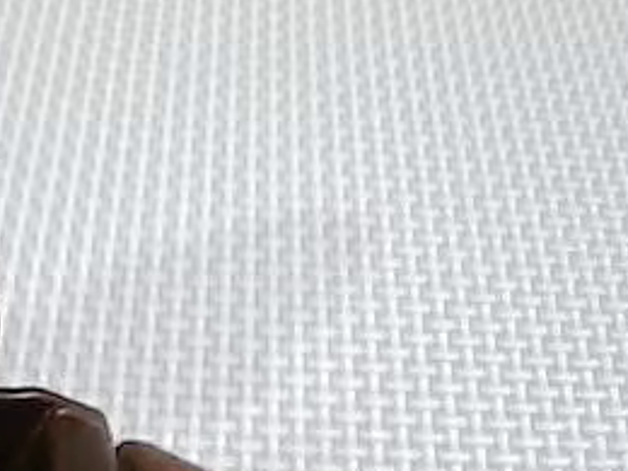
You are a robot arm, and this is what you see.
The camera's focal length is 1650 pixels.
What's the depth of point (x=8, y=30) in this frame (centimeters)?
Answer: Its depth is about 35.4 cm.
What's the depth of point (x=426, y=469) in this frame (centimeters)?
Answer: I'd estimate 25.5 cm.
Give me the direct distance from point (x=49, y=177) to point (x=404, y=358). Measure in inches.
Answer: Somewhere around 3.2 in.
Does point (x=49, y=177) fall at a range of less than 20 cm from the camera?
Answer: No.
